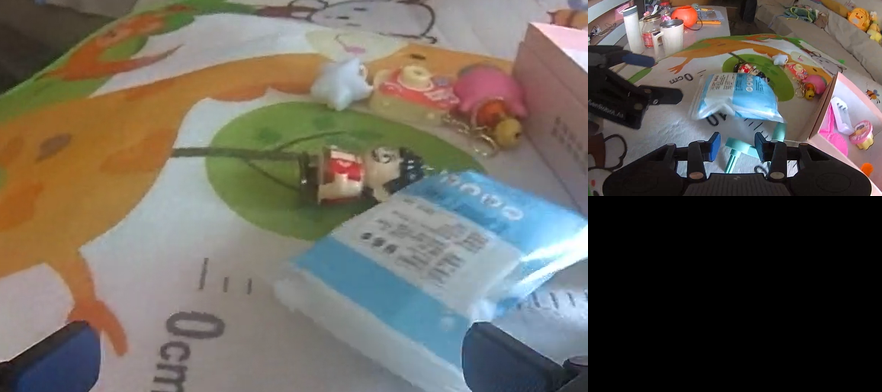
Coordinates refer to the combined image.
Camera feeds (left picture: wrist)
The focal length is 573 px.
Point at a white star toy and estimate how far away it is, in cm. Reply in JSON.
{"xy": [342, 82], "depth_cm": 36.9}
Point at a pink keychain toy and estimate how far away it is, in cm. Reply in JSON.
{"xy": [491, 101], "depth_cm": 35.2}
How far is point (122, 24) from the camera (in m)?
0.680
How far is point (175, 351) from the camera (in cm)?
20.9
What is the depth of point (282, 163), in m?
0.321
